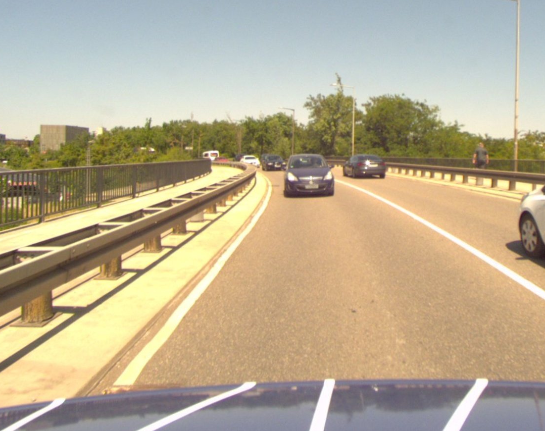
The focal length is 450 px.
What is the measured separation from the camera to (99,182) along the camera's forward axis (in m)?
11.2

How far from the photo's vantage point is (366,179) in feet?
84.5

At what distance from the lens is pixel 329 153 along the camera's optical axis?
5667 cm

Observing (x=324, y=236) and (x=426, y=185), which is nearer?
(x=324, y=236)

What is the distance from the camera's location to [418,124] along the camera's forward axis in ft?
152

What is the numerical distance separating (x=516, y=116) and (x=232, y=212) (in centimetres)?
1470

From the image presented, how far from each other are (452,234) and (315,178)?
693 cm

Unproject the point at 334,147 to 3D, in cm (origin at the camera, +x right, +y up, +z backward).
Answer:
(812, 858, -5616)

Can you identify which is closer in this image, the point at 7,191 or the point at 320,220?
the point at 7,191

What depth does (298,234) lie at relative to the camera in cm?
921

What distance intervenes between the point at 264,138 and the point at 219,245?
2643 inches

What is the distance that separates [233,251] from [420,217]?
5126mm

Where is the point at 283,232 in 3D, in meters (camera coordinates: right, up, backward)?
(0.28, -0.33, -9.57)

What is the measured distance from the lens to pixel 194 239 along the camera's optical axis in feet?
27.5

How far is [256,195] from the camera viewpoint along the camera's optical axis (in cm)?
1657

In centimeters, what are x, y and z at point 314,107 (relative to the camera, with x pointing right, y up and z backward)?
(579, 1429, -5837)

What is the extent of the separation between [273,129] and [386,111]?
30919 mm

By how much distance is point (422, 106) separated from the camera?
48.1 m

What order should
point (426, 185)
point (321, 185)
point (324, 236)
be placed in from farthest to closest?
1. point (426, 185)
2. point (321, 185)
3. point (324, 236)

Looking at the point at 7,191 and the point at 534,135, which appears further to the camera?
the point at 534,135

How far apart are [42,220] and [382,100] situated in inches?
2156

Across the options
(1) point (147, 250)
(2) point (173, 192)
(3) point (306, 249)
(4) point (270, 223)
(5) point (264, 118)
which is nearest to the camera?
(1) point (147, 250)

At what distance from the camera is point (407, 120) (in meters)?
46.7
